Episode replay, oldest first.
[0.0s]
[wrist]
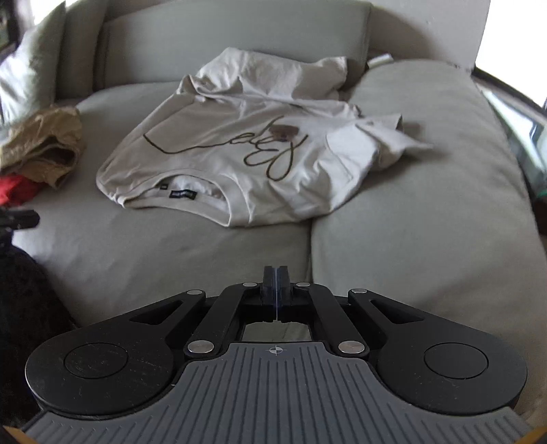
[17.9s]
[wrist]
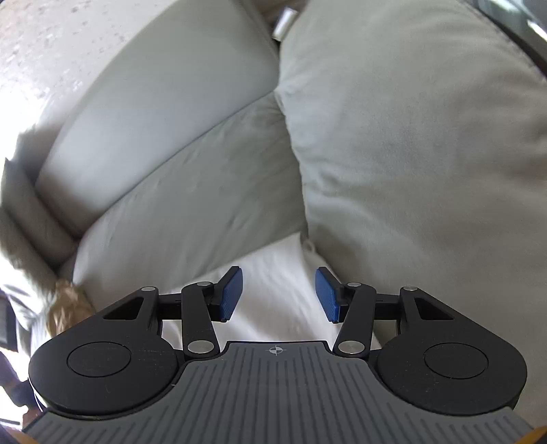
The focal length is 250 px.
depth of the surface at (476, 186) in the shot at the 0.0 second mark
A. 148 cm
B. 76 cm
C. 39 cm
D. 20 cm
D. 20 cm
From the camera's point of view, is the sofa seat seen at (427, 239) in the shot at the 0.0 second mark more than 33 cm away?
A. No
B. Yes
A. No
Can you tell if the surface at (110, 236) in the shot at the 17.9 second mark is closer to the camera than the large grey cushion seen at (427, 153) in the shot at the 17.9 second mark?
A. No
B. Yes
A. No
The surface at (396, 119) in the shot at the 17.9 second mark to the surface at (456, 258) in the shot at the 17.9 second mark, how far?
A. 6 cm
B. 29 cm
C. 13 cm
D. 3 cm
C. 13 cm
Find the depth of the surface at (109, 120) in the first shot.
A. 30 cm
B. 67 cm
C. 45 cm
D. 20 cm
C. 45 cm
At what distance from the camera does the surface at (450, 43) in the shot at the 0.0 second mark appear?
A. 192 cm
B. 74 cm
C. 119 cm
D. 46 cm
D. 46 cm
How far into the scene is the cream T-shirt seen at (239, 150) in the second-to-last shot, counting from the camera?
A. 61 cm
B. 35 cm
B. 35 cm
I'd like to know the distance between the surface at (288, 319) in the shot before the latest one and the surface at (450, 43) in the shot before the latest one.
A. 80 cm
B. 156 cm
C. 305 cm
A. 80 cm
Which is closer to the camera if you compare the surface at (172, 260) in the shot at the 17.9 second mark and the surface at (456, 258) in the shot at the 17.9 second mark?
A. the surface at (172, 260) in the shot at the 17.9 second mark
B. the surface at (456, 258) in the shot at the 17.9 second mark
B. the surface at (456, 258) in the shot at the 17.9 second mark
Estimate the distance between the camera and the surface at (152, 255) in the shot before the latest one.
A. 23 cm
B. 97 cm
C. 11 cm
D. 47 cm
A. 23 cm
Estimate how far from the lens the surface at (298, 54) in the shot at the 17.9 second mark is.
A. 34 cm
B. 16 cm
A. 34 cm
